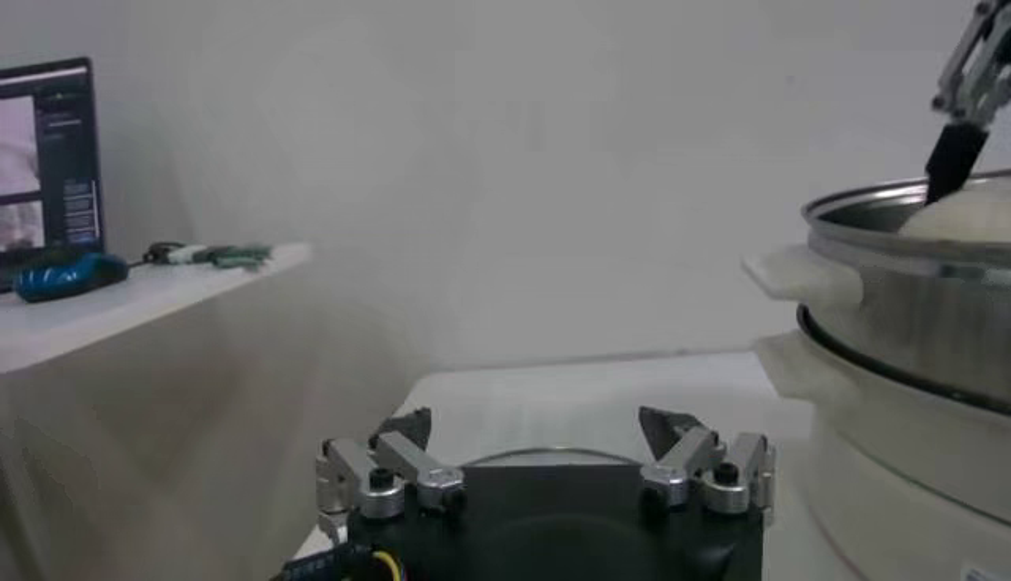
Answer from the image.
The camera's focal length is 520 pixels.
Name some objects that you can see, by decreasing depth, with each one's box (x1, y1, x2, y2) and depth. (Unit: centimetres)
black laptop: [0, 58, 104, 289]; 63.6 cm
blue computer mouse: [14, 253, 130, 303]; 44.6 cm
white steamed bun: [899, 178, 1011, 243]; 25.8 cm

